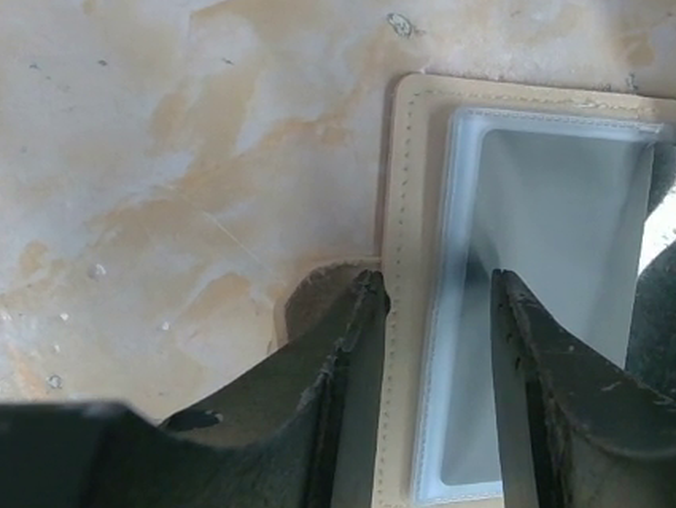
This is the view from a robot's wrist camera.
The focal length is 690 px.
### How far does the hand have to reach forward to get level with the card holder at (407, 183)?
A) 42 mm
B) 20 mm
B)

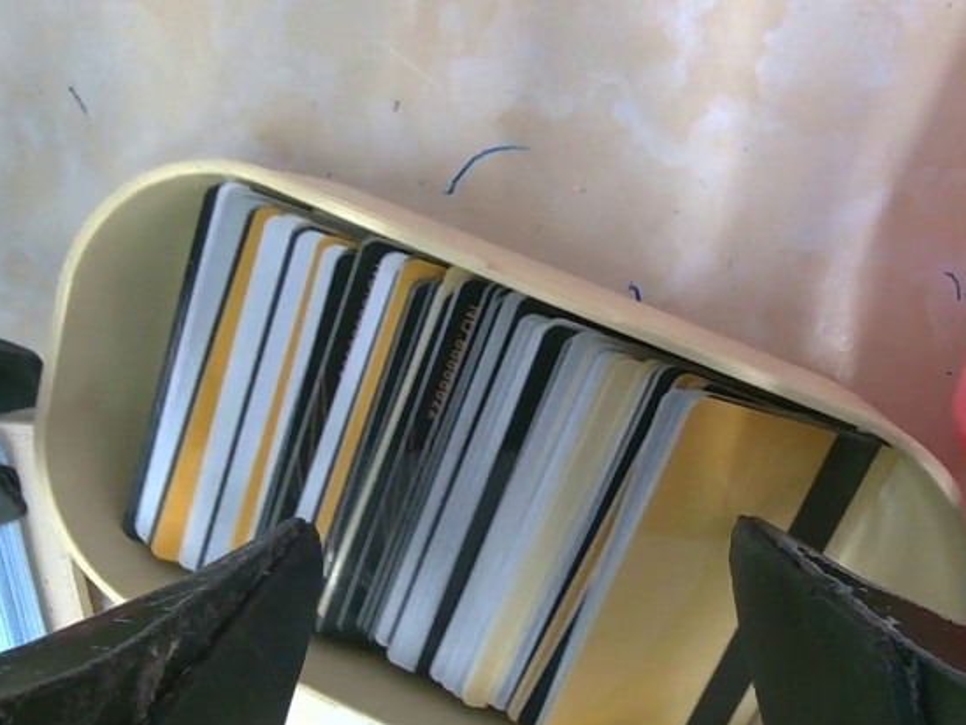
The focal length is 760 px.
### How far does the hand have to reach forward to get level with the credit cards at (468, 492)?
9 mm

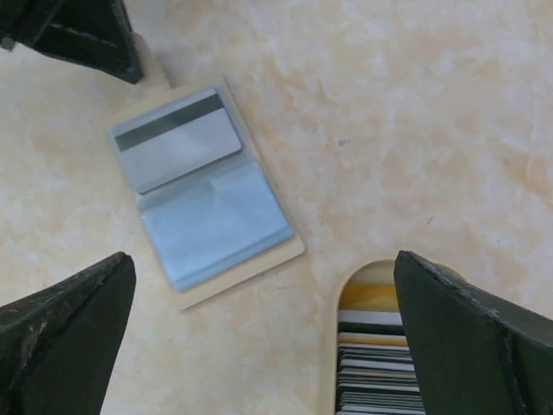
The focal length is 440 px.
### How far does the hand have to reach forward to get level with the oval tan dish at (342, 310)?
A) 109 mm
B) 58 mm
B)

